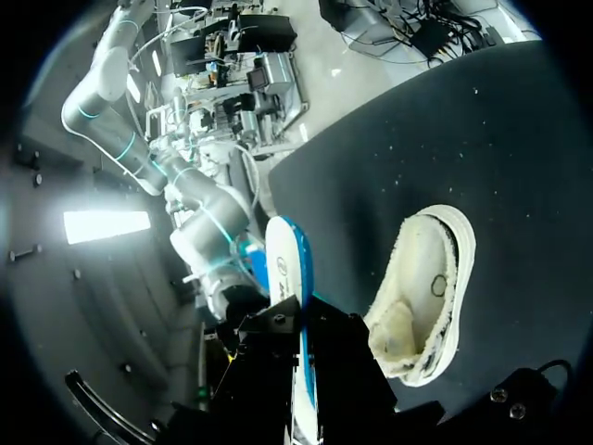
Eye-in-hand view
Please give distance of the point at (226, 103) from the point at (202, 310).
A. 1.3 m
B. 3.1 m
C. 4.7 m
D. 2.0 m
B. 3.1 m

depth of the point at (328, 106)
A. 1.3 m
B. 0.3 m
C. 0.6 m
A. 1.3 m

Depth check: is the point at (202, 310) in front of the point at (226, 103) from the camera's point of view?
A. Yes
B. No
A. Yes

